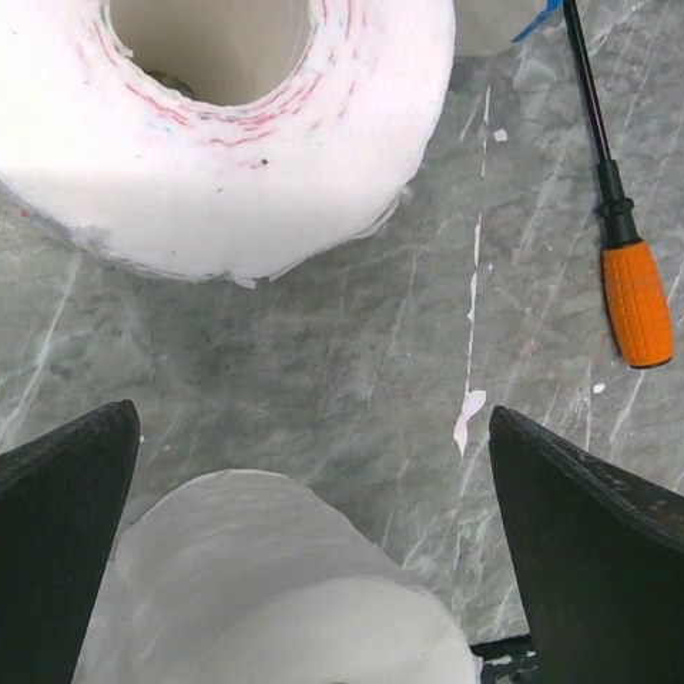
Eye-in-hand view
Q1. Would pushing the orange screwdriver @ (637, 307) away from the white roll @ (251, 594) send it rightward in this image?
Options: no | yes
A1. yes

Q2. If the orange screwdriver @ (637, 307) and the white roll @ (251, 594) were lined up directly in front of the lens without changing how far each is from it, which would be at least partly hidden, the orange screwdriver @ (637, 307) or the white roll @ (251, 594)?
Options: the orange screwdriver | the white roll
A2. the orange screwdriver

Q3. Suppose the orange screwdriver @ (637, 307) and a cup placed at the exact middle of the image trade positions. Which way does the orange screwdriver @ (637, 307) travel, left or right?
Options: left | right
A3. left

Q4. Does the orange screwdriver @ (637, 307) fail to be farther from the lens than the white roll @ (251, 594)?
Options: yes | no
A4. no

